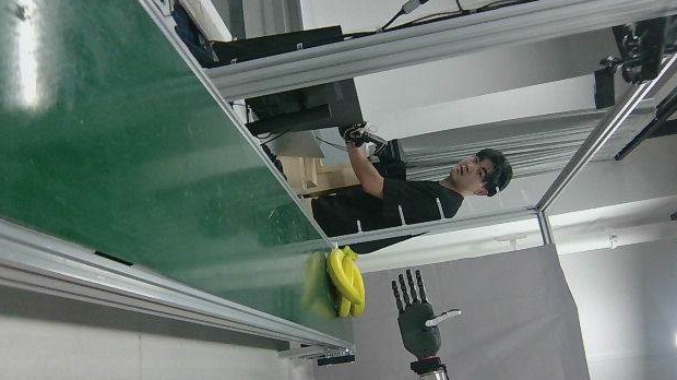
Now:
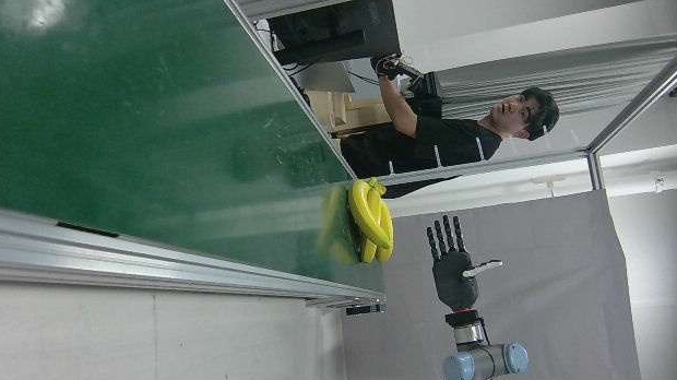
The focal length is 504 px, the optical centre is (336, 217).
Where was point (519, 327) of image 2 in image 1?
[483, 375]
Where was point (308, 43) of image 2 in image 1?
[280, 114]
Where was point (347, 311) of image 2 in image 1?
[319, 362]
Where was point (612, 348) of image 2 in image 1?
out of view
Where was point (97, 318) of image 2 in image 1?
[92, 352]
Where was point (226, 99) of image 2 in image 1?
[210, 165]
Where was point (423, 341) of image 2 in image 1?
out of view
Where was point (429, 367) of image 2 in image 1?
out of view
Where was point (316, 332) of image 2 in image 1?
out of view
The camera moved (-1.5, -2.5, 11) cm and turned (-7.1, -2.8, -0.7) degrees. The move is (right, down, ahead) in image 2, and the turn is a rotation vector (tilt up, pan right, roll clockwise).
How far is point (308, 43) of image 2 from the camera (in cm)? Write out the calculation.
In image 1: (280, 114)
Lens distortion: small
Corrected for the turn = (280, 114) rotated by (7.1, 2.8, 0.7) degrees = (305, 47)
Shift in y = 47 - 43 = 4 px, too small to triangulate
Depth by eye ≈ 136.0 cm
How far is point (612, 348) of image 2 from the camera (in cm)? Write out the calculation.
In image 1: out of view, so can't triangulate
Depth by eye ≈ 157.6 cm
